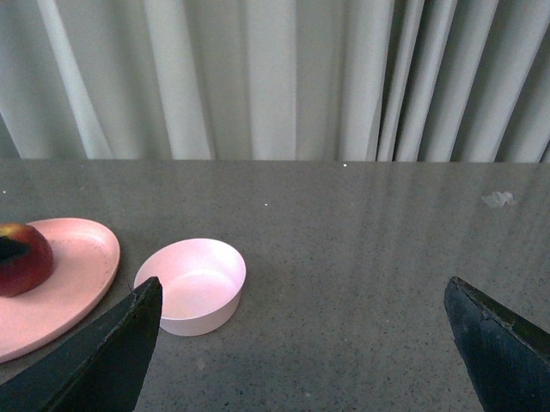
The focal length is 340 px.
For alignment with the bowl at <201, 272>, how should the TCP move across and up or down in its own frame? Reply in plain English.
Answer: In the gripper's own frame, pointing the fingers straight at the bowl at <201, 272> calls for a shift of 4.0 in to the left and 8.5 in down.
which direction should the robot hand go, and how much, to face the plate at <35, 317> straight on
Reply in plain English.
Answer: Move 10.9 in to the left and 8.9 in down to align with the plate at <35, 317>.
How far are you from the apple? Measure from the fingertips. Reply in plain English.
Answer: 16.6 in.
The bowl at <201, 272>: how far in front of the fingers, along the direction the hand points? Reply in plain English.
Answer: The bowl: 10.3 in.
